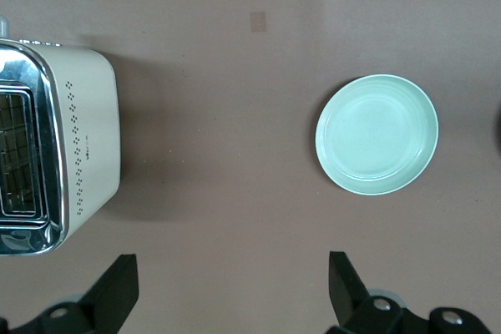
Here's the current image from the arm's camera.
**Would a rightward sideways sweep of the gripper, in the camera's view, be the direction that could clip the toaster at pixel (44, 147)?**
no

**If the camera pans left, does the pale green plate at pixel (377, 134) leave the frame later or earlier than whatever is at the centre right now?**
earlier

